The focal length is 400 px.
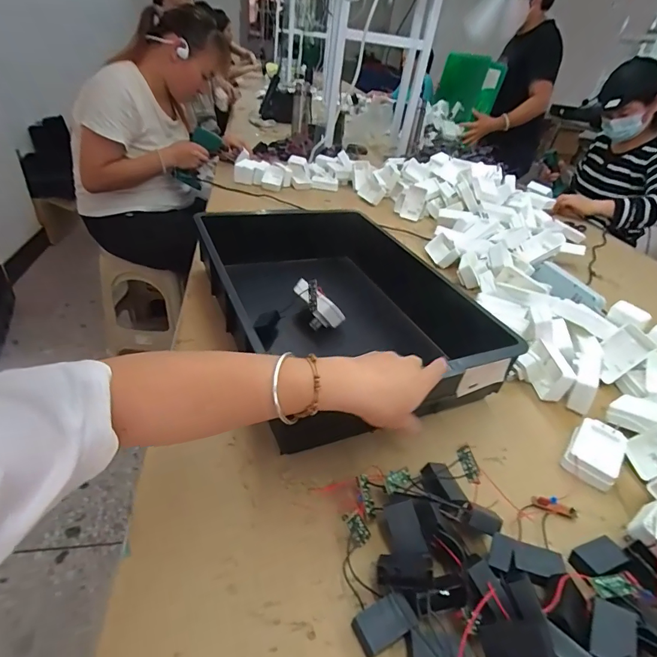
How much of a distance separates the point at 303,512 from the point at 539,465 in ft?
0.975

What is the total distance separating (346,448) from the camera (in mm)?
470

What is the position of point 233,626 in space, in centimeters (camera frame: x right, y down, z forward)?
(-7.6, 23.9, 31.4)

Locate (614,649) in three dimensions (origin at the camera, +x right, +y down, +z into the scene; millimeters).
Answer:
(221, 249, 304)

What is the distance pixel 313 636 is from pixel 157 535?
0.162m

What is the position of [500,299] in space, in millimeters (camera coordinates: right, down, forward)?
(309, -51, 718)

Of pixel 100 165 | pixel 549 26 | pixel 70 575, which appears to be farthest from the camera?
pixel 549 26

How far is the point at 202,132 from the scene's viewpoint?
4.307 ft

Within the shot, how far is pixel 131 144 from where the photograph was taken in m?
1.231

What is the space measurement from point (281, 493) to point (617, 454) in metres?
0.406

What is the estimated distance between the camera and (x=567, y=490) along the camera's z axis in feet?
1.506

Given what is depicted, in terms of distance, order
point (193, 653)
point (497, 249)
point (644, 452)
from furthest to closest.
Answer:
point (497, 249), point (644, 452), point (193, 653)

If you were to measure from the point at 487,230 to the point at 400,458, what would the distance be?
76.1cm

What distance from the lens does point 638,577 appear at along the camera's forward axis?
1.217 ft

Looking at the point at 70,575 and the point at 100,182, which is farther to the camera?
the point at 100,182

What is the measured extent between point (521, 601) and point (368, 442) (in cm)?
21.0

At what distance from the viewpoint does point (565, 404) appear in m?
0.584

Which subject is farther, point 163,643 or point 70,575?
point 70,575

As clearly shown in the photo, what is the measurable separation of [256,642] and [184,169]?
1.323m

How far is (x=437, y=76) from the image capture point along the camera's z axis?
2417 mm

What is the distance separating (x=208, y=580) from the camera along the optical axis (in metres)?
0.337

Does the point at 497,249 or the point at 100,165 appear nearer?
the point at 497,249

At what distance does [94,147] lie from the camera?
114.4 cm
